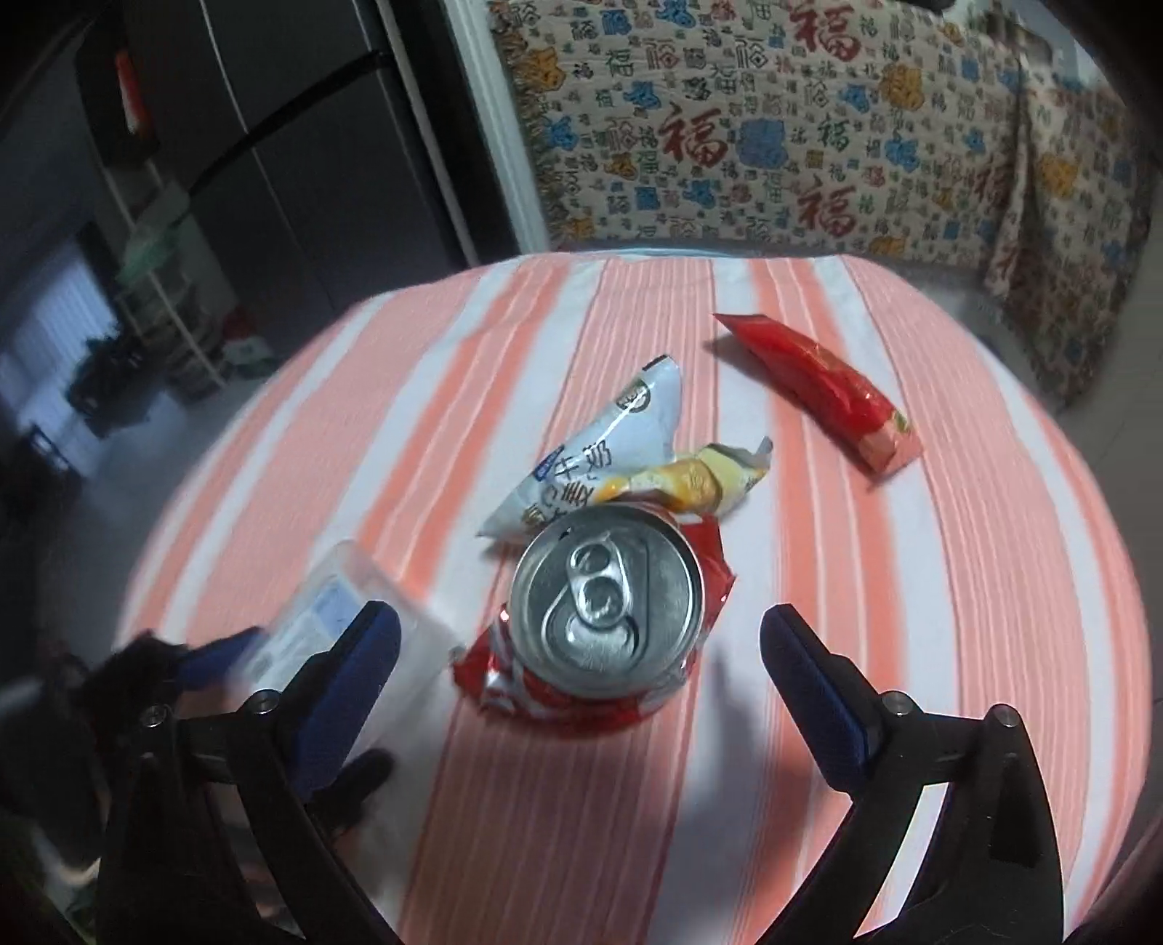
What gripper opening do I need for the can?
2.0 inches
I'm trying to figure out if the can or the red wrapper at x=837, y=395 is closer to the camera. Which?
The can
